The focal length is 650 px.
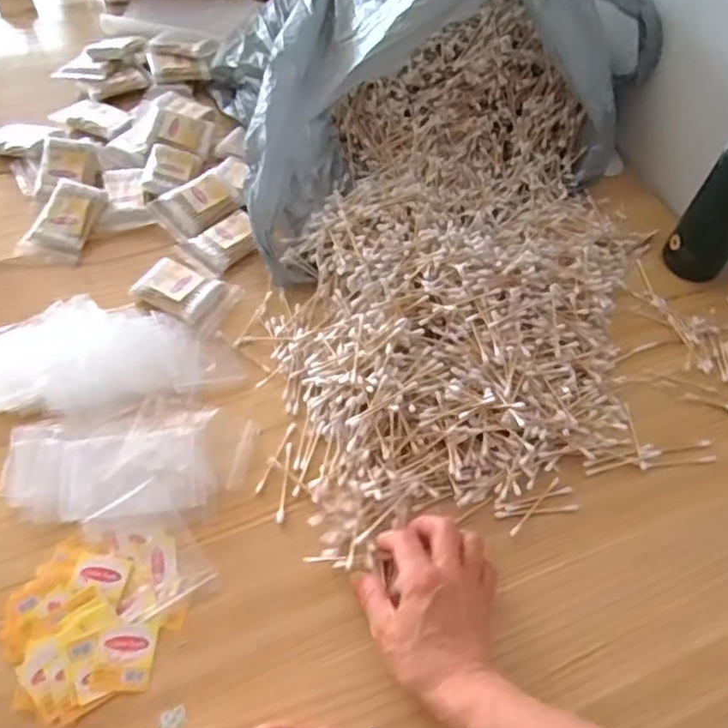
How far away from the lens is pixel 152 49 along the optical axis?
82.1cm

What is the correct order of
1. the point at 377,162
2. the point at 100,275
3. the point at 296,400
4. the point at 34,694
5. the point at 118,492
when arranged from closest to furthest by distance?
the point at 34,694, the point at 118,492, the point at 296,400, the point at 100,275, the point at 377,162

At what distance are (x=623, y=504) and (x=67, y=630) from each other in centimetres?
42.3

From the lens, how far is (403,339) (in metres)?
0.565

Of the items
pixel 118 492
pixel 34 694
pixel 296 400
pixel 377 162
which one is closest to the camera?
pixel 34 694

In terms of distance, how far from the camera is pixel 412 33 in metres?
0.666

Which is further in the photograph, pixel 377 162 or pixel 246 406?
pixel 377 162

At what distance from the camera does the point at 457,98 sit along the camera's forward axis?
2.467 ft

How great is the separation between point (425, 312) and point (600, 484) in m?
0.208

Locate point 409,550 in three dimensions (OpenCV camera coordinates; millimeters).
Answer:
(32, 129, 453)

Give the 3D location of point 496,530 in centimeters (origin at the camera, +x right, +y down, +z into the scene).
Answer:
(10.5, 13.2, 51.6)

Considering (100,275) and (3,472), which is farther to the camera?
(100,275)

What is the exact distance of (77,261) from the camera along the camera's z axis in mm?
652

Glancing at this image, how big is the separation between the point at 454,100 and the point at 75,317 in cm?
48.1

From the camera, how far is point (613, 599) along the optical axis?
49.3 cm

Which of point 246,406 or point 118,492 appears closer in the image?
point 118,492

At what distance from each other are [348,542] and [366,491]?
0.040 meters

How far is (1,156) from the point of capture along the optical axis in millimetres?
727

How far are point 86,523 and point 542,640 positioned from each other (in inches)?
13.82

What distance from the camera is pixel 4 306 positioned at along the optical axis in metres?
0.613

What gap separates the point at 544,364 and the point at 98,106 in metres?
0.594

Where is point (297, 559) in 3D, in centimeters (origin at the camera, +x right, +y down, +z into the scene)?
(-5.0, 14.7, 49.7)

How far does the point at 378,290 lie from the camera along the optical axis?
0.591 metres
